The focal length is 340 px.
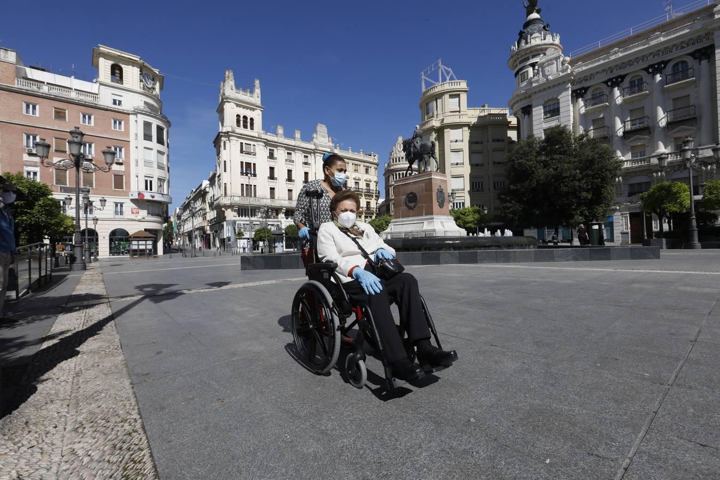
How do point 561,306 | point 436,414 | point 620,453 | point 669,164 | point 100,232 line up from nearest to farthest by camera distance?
point 620,453
point 436,414
point 561,306
point 669,164
point 100,232

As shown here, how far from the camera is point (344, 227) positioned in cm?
290

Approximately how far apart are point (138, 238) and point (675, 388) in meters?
41.8

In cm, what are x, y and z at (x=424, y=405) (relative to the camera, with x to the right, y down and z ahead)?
(41, 105, 214)

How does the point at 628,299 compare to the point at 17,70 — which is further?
the point at 17,70

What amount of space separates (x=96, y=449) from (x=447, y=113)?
176ft

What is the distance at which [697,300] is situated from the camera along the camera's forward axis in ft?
15.8

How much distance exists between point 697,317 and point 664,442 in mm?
3332

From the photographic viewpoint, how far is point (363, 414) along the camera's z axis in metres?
2.05

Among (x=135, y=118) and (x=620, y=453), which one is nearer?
(x=620, y=453)

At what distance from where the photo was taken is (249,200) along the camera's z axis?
163ft

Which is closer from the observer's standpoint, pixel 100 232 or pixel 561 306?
pixel 561 306

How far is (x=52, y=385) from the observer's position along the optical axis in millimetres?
2625

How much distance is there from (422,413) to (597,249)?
513 inches

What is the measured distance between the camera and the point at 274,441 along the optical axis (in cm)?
179

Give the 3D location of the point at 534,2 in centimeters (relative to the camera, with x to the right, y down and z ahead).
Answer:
(2269, -3087, 4394)

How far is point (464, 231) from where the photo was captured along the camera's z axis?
16266 millimetres

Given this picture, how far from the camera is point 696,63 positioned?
1119 inches

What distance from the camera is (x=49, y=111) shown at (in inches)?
1302

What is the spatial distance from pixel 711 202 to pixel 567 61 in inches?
904

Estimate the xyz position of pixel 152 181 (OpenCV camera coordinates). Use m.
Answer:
(-23.59, -6.65, 38.50)

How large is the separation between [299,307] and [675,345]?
3.36 meters

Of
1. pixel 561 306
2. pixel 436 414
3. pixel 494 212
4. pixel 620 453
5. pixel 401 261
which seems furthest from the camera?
pixel 494 212
